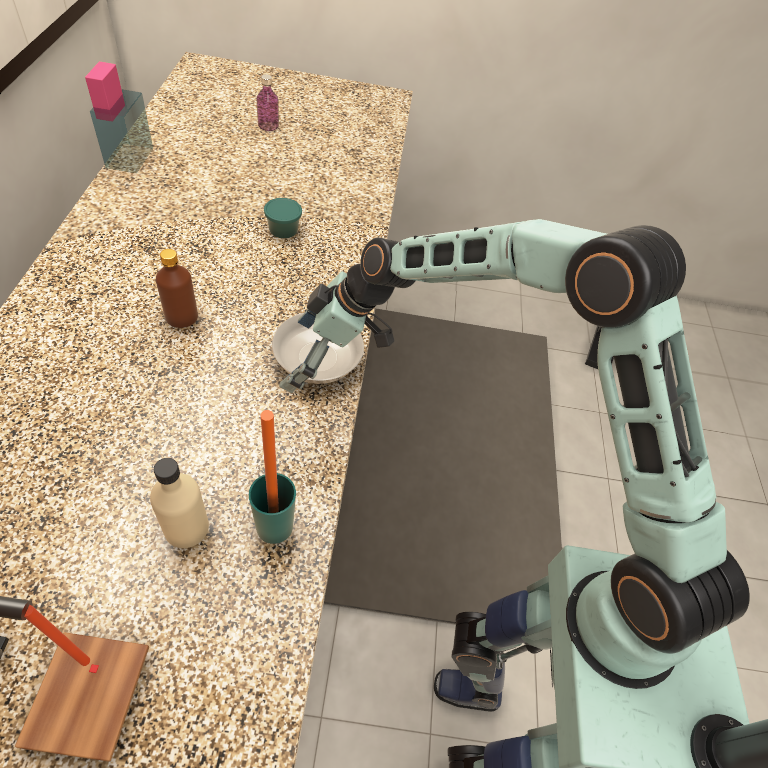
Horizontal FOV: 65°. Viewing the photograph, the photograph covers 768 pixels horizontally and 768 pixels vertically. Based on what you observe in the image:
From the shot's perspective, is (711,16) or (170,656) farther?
(711,16)

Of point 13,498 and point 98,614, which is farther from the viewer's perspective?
point 13,498

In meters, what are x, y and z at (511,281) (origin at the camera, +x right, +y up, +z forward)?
(0.594, 0.478, 2.794)

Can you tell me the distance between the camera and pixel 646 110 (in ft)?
7.212

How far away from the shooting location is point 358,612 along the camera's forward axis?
180.2 cm

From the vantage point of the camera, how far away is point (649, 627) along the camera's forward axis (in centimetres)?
65.6

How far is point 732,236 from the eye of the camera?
2.569 m

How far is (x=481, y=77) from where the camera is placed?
7.132 feet

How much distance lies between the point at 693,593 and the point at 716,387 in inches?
86.60

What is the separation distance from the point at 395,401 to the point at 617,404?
5.445 feet

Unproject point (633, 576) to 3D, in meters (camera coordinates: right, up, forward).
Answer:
(0.276, -0.213, 0.663)

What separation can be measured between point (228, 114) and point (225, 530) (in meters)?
1.279

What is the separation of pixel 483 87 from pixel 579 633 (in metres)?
2.005

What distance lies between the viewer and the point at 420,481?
2.077 meters

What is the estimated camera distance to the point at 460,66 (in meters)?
2.152

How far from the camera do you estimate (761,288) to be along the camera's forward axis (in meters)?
2.766

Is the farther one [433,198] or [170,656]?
[433,198]

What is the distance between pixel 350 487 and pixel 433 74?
4.970 feet

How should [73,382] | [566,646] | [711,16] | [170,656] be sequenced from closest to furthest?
1. [566,646]
2. [170,656]
3. [73,382]
4. [711,16]

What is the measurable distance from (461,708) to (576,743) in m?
1.073

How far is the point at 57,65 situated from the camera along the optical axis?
1.893 metres

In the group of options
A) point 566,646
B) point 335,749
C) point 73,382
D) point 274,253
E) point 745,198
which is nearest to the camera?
point 566,646

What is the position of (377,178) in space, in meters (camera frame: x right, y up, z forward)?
(-0.018, 0.556, 1.622)
